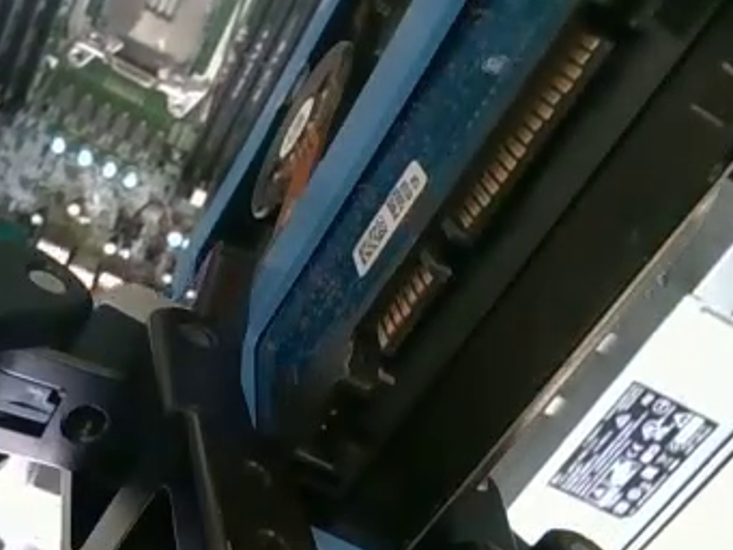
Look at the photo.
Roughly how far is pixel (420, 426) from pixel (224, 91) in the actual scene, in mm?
378 millimeters
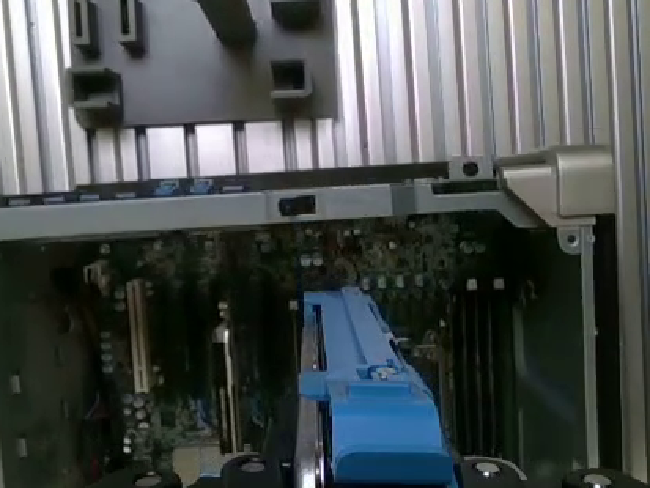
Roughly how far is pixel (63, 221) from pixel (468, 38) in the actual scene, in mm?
337 millimeters
